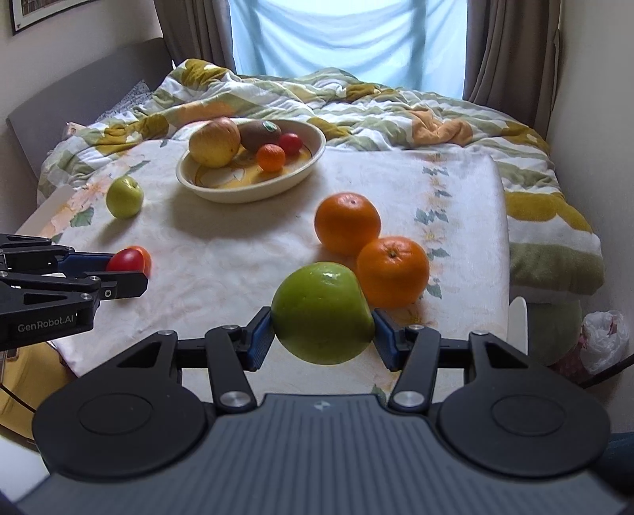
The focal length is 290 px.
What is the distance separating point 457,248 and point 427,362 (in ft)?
0.700

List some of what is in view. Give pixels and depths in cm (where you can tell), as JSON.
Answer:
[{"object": "rumpled quilt", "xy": [396, 107]}, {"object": "large green apple", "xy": [323, 313], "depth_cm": 11.3}]

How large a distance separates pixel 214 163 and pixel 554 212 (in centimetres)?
55.8

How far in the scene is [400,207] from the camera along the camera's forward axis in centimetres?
30.8

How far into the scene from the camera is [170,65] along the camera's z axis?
1.415m

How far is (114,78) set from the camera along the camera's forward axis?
108.4 centimetres

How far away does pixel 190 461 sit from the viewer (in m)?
0.037

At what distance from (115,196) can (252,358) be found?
12.94 inches

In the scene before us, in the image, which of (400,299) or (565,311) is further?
(565,311)

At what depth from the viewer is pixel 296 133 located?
0.408m

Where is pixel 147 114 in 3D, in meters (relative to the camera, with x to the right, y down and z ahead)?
(-0.745, -0.555, 1.027)

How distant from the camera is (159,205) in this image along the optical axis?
1.119 feet

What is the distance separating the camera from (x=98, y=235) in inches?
12.25

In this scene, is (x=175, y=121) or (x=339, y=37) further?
(x=339, y=37)

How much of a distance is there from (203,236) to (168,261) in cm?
4.7

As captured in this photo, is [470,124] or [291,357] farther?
[470,124]

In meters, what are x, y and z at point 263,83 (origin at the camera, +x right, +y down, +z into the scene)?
(-0.213, -0.598, 0.976)

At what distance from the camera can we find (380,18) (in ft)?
3.695
